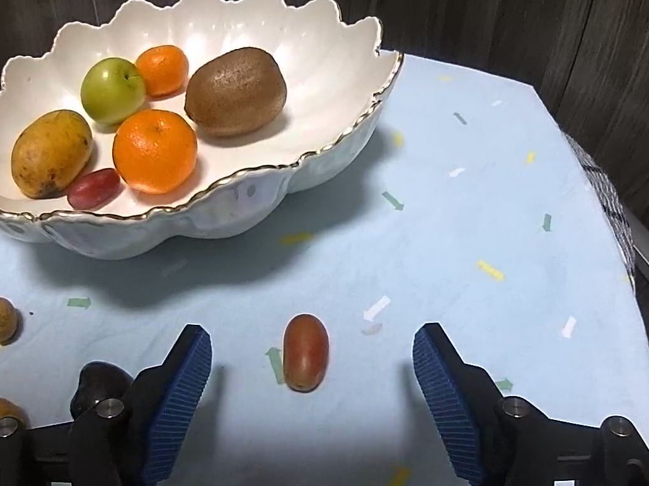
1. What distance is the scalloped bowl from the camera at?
about 14.2 centimeters
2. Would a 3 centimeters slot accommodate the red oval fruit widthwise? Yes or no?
yes
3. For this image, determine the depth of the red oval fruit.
about 13.7 centimeters
